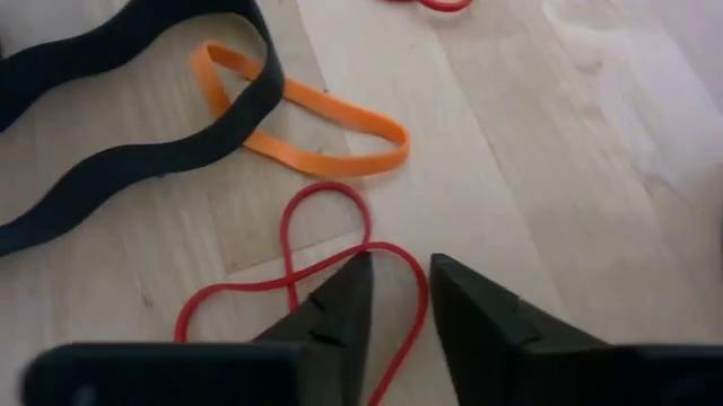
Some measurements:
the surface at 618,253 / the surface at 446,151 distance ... 2.2 in
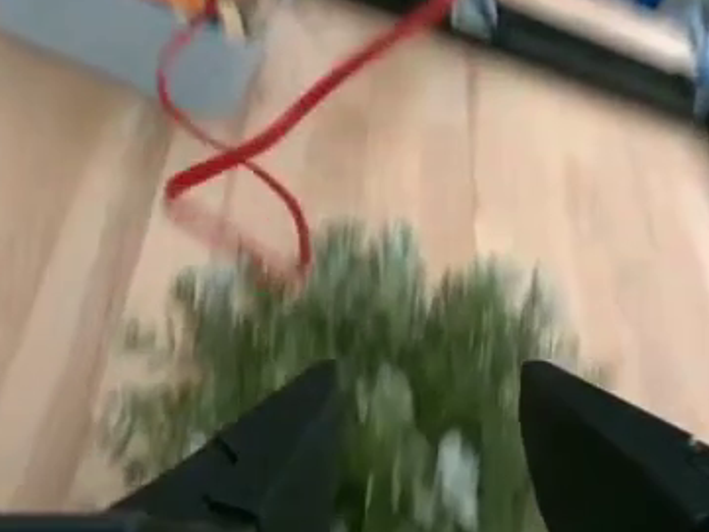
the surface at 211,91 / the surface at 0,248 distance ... 6.6 in
